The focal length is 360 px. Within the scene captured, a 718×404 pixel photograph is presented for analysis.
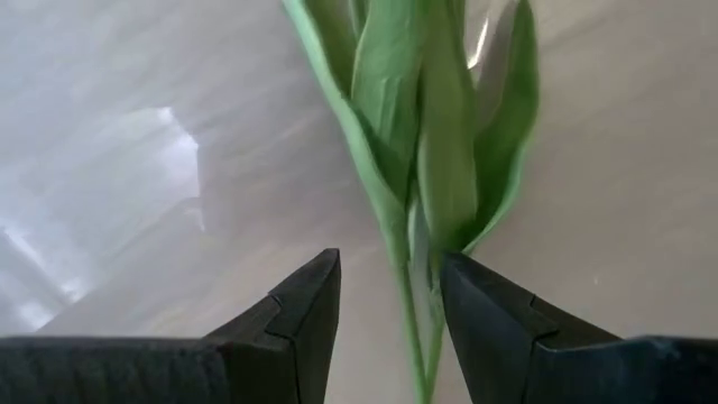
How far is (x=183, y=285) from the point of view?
127 millimetres

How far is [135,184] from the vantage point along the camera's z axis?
0.116 metres

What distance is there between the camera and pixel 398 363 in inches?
5.52

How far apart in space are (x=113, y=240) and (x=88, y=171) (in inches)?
0.95

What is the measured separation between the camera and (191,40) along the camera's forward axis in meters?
0.105

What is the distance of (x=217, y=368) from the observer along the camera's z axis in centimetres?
3.5

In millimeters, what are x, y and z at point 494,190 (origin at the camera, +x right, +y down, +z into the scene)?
(40, -4, 109)

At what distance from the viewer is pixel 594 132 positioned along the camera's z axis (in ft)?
0.392

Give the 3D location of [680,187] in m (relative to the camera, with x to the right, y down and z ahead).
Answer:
(0.113, -0.006, 0.127)

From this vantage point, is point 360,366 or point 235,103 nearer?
point 235,103

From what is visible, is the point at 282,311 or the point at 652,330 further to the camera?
the point at 652,330

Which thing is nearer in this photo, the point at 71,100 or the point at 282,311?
the point at 282,311

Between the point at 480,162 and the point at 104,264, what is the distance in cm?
12.9

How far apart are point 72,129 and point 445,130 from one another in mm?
112

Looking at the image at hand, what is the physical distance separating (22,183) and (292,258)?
0.088 meters

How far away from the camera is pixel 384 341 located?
5.39 inches

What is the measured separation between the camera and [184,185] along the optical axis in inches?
4.60

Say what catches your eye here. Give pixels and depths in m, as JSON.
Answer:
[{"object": "green stem", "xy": [413, 328], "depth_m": 0.128}]
